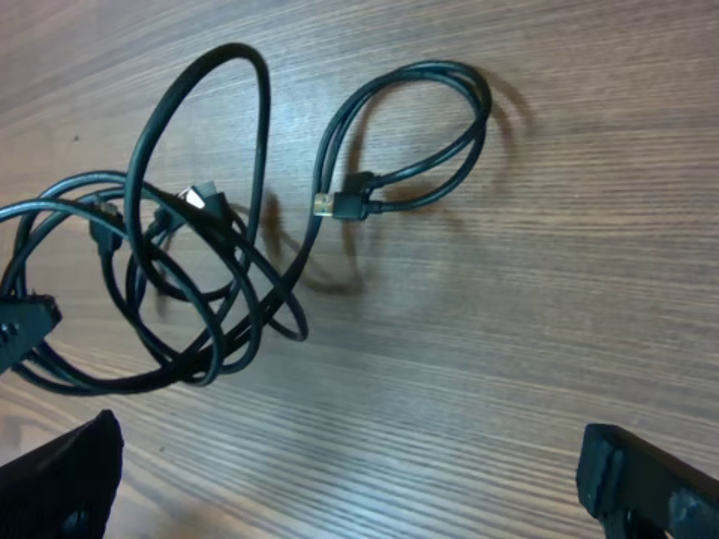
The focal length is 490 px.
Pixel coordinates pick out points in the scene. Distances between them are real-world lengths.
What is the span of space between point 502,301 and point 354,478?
0.544 feet

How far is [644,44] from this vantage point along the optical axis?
0.743 feet

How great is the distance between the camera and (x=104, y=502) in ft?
0.29

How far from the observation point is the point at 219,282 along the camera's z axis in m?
0.38

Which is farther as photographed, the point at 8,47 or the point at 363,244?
the point at 8,47

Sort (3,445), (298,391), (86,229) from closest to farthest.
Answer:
1. (298,391)
2. (86,229)
3. (3,445)

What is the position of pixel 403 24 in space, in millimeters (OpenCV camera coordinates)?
(26, -144, 284)

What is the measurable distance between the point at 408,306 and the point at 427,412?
68mm

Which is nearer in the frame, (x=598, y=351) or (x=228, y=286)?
(x=598, y=351)

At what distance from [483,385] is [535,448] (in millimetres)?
44

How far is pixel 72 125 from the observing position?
45.8 cm

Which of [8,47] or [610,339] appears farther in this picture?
[8,47]

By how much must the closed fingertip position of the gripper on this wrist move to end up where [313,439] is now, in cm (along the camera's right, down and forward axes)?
(-3.3, 8.9, 25.8)

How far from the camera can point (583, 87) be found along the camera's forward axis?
0.791 feet

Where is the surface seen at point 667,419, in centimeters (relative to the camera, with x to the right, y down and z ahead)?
(15.2, 7.5, 23.9)

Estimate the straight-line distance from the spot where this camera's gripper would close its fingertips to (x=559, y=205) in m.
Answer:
0.20

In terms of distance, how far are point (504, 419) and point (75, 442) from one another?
0.809ft

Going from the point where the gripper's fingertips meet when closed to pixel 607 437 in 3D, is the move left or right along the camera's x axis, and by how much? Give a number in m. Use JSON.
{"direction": "right", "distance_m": 0.046}

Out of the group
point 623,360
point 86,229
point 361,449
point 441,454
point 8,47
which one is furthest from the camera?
point 8,47

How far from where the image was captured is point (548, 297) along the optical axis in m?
0.26

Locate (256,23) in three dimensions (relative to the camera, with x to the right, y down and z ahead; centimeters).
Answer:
(-7.2, -17.2, 33.7)

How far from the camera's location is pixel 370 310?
1.039ft

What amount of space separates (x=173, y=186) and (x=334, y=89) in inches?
6.61

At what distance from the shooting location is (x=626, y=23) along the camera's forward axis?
0.23 m

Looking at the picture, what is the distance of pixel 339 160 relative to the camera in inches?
12.43

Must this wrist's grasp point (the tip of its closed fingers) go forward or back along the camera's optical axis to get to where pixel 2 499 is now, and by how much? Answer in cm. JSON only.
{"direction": "back", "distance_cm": 3.1}

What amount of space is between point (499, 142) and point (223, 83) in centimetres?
21.1
